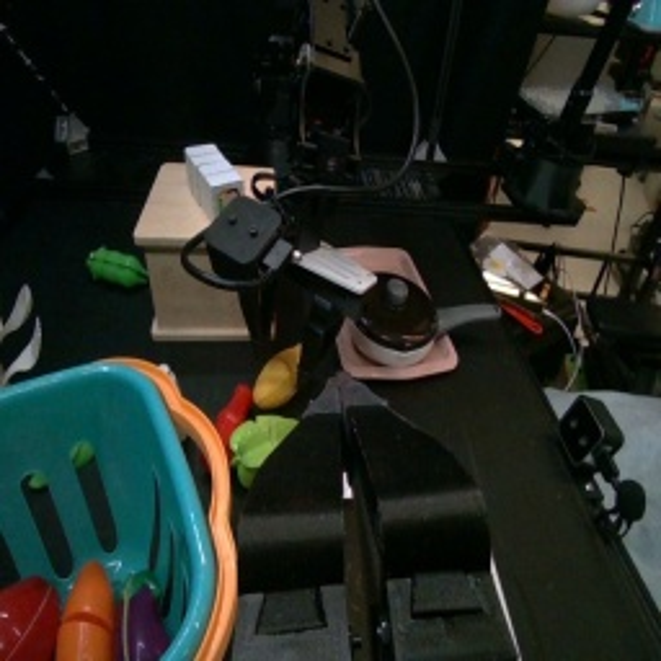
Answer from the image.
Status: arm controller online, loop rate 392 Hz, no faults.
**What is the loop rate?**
392 Hz

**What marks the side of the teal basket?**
It has long vertical slots cut through it.

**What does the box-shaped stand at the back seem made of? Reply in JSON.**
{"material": "wood"}

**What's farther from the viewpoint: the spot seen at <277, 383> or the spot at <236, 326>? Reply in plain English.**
The spot at <236, 326>.

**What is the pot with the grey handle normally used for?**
Cooking food

